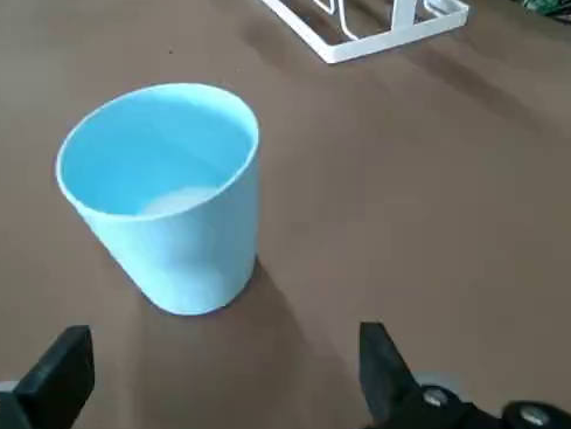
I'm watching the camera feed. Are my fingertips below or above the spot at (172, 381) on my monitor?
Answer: above
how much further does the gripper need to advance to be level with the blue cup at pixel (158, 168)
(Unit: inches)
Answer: 2.7
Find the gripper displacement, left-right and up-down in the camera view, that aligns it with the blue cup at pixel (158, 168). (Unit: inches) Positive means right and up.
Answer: (-1.5, 1.8)
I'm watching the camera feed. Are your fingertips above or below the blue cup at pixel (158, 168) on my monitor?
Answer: below
